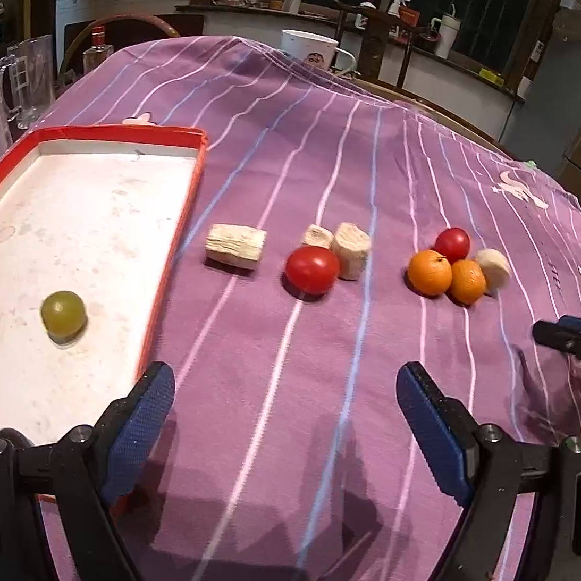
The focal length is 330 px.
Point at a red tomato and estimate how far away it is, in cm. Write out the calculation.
Location: (312, 269)
Opposite edges: (288, 257), (334, 280)
Span in the image = √((334 - 288)² + (280 - 257)²) = 51 px
Physical span ≈ 3.2 cm
Distance from the camera = focal length · physical span / span in the image = 330 · 3.2 / 51 = 20.7 cm
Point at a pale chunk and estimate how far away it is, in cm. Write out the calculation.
Location: (235, 246)
Opposite edges: (206, 238), (261, 252)
Span in the image = √((261 - 206)² + (252 - 238)²) = 57 px
Physical span ≈ 3.7 cm
Distance from the camera = focal length · physical span / span in the image = 330 · 3.7 / 57 = 21.4 cm
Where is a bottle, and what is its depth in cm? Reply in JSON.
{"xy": [97, 49], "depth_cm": 44.2}
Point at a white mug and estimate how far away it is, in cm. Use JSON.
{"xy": [310, 49], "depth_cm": 45.9}
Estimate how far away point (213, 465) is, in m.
0.132
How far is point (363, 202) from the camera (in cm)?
29.1
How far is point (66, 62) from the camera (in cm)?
119.7
